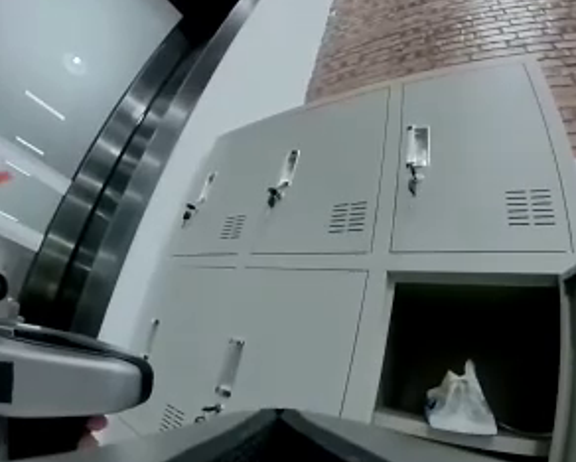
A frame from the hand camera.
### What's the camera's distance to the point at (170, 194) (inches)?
33.3 in

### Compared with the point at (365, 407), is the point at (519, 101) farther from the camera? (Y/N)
Y

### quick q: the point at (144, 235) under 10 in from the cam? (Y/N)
N

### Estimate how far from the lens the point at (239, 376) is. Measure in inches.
19.0 in

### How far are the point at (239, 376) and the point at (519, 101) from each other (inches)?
27.8 in

